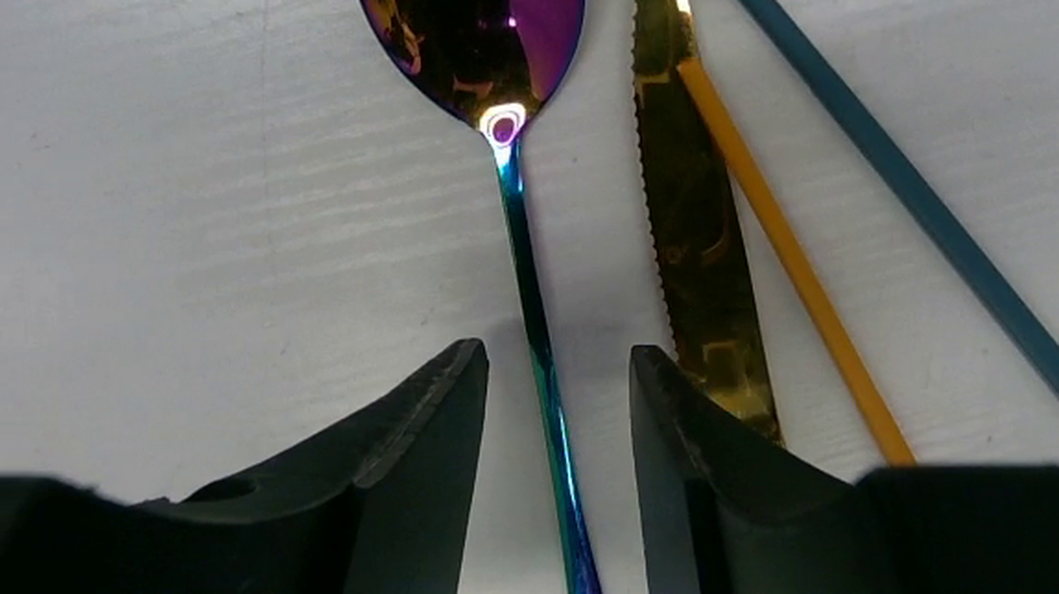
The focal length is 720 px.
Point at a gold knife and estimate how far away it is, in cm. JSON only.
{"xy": [694, 225], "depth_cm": 14.6}
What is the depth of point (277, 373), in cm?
16.0
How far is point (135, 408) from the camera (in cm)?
16.2
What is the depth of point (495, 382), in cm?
16.1
